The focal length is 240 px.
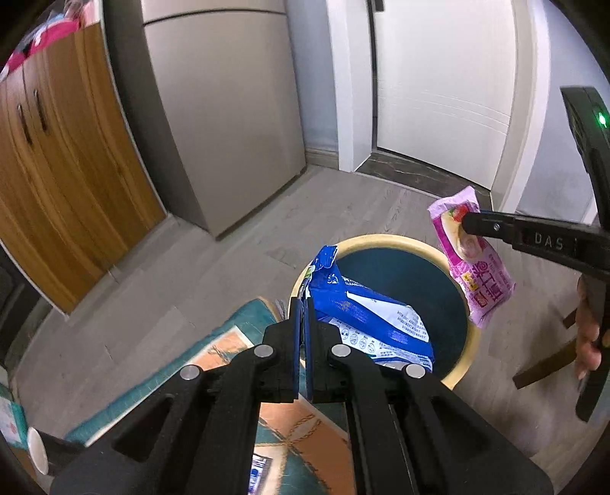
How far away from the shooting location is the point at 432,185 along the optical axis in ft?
3.046

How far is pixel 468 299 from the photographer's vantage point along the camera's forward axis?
15.8 centimetres

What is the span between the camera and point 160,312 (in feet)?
2.007

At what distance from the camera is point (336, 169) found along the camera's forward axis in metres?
1.078

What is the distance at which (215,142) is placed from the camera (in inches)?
24.35

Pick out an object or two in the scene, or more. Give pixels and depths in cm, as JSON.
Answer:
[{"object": "round bin", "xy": [467, 354], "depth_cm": 20.8}, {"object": "blue wipes packet", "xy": [366, 316], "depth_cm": 13.9}]

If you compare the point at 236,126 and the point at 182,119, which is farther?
the point at 236,126

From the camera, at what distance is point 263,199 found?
900 millimetres

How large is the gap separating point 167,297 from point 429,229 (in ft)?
2.979

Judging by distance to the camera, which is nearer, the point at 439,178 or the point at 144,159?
the point at 144,159

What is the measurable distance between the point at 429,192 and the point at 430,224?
22.5 centimetres

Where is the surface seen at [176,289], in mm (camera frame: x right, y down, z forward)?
(-401, 128, 668)

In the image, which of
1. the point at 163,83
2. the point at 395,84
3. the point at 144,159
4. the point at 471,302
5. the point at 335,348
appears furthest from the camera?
the point at 395,84

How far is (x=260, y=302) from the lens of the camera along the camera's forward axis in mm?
352

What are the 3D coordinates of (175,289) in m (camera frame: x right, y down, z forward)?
(-0.406, 0.129, 0.668)

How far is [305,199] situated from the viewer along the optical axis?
0.923 metres

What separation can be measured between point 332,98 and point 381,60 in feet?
1.380

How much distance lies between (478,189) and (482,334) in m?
0.787
